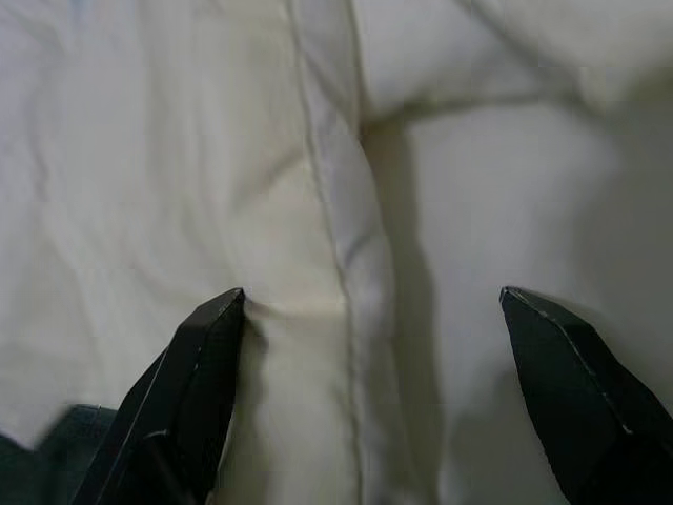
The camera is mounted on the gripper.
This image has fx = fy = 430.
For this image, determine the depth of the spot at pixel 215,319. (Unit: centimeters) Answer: Around 8.8 centimeters.
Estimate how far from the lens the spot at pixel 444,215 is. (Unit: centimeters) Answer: Around 10.4 centimeters.
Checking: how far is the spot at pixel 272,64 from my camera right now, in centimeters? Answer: Around 9.8 centimeters.
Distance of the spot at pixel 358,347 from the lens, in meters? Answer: Around 0.088 meters.
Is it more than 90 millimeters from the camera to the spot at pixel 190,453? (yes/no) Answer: No.
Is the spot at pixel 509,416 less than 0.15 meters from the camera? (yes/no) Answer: Yes.
